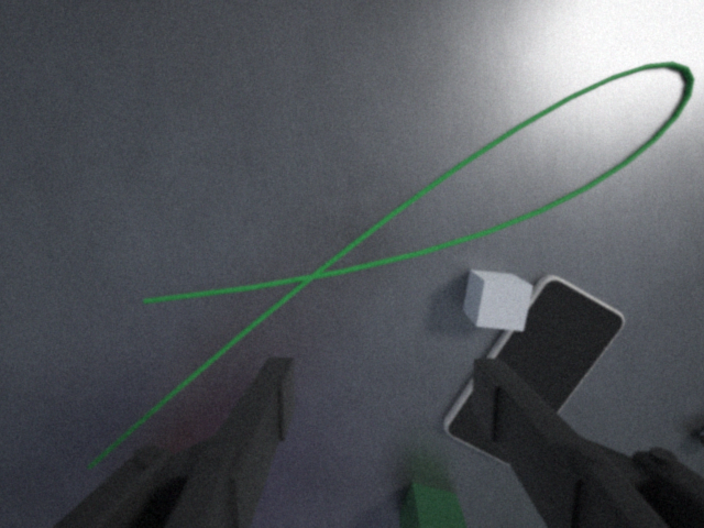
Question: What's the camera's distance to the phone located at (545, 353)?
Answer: 27.7 centimeters.

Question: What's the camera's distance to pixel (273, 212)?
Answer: 26.6 centimeters.

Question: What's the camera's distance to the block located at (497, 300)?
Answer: 24.4 centimeters.

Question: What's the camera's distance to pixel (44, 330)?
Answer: 28.9 centimeters.

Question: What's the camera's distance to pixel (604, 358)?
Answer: 28.6 centimeters.

